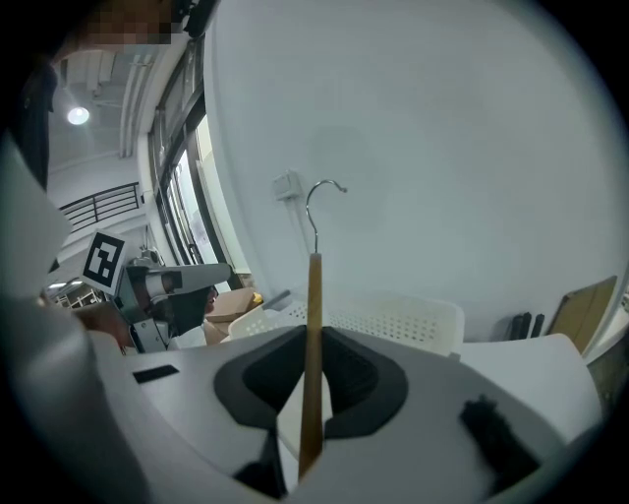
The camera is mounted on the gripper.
**Question:** Along the viewing direction, how far away is the container at pixel (x=392, y=315)?
**Answer:** Approximately 256 mm.

**Question:** Identify whichever of the spot at (x=326, y=116) and the spot at (x=196, y=208) lies farther from the camera.
**Answer:** Looks like the spot at (x=196, y=208).

**Question:** Is the camera closer to the spot at (x=255, y=280) than to the spot at (x=390, y=355)?
**Answer:** No

**Question:** For the spot at (x=278, y=326) and the spot at (x=276, y=126), which is farther from the camera?
**Answer:** The spot at (x=276, y=126), I'd say.

**Question:** Calculate the distance from the spot at (x=278, y=326) to the container at pixel (x=392, y=315).
**Answer:** About 259 mm.

